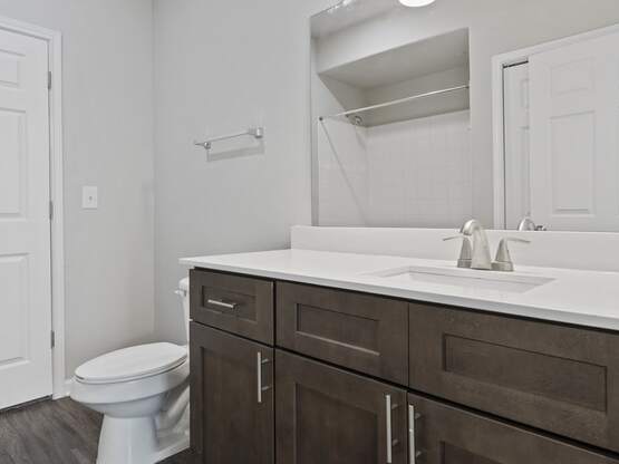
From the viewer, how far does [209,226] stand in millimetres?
2298

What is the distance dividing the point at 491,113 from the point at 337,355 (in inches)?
34.6

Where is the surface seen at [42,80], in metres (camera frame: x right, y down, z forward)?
(-1.35, -0.77, 2.25)

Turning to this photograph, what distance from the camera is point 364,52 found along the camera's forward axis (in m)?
1.66

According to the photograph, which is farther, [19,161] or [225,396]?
[19,161]

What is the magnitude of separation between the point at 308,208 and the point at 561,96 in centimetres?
98

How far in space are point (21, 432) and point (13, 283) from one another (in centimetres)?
69

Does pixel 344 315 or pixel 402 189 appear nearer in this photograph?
pixel 344 315

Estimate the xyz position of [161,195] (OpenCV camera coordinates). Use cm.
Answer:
(-88, -22, 264)

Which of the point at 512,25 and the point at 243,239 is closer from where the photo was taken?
the point at 512,25

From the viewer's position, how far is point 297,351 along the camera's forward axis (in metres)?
1.12

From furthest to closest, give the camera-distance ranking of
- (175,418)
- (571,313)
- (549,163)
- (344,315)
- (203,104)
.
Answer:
(203,104) → (175,418) → (549,163) → (344,315) → (571,313)

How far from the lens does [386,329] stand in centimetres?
93

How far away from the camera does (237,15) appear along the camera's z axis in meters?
2.13

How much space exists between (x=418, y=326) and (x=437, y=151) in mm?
777

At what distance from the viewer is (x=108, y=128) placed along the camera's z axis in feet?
8.18

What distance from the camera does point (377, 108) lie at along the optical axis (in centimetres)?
162

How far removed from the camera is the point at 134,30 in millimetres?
2585

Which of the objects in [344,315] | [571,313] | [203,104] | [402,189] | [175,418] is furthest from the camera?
[203,104]

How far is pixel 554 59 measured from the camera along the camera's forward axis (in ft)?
4.01

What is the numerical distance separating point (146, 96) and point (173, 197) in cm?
65

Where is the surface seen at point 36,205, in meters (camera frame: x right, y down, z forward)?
(-1.37, -0.13, 2.23)

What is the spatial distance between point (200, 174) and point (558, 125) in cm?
169
